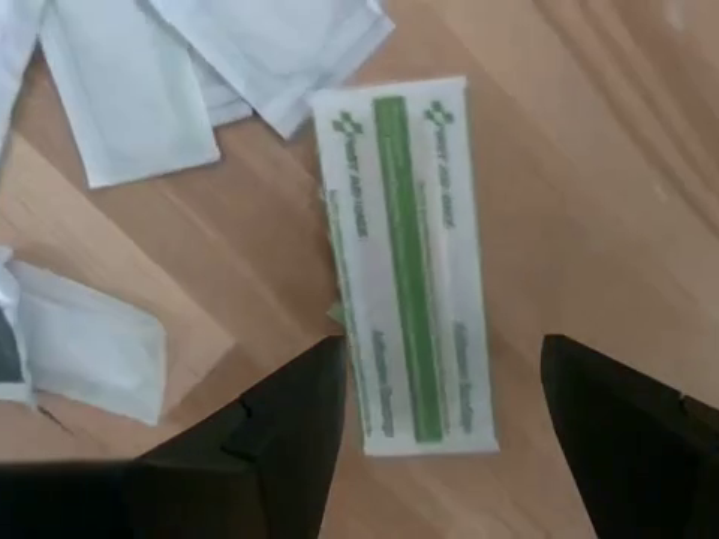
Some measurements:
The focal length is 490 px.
Query: Please, the length of the green-and-white packet at (391, 128)?
Result: Around 0.093 meters long.
Query: To pick up the green-and-white packet at (391, 128), how wide is it across?
Result: Probably around 0.035 meters.
